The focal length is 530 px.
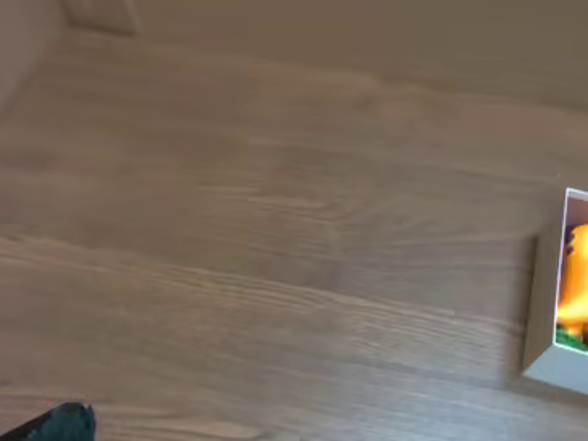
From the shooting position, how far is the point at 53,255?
63.5cm

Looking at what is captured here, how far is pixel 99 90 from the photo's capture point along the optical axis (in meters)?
0.79

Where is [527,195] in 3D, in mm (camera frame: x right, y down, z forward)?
(306, -33, 657)

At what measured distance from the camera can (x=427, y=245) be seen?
0.62m

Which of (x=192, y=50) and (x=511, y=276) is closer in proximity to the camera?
(x=511, y=276)

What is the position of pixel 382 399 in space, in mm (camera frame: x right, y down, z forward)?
(91, 184, 521)

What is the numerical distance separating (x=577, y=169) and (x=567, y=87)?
0.435 ft

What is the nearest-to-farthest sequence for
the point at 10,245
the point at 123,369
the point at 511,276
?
the point at 123,369 → the point at 511,276 → the point at 10,245

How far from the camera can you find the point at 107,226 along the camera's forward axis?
0.66 m

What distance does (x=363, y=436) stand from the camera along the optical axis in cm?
50.2

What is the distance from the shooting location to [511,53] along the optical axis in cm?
70.7

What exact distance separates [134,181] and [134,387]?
0.27 meters

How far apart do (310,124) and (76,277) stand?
1.161 feet

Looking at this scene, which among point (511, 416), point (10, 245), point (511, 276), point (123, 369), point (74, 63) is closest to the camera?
point (511, 416)

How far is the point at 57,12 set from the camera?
837 millimetres

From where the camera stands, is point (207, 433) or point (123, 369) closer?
point (207, 433)

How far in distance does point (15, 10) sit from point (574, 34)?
2.431 ft

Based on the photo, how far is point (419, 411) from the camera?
1.682ft

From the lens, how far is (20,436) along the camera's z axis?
8.1 centimetres

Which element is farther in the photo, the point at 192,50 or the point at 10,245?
the point at 192,50

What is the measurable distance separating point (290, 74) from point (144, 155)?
0.24 meters

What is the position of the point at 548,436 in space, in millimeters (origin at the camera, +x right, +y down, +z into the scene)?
(256, 218, 489)

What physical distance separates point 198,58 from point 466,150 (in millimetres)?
422
